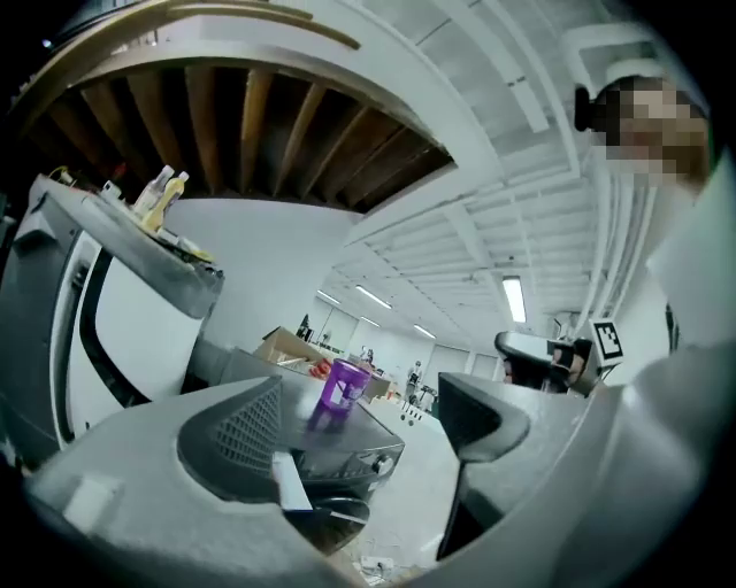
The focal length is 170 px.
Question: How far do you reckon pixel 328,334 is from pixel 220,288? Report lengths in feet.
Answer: 20.7

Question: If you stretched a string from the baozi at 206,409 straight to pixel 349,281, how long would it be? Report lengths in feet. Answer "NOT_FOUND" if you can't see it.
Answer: NOT_FOUND

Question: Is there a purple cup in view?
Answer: Yes

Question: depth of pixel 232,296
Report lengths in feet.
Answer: 4.3

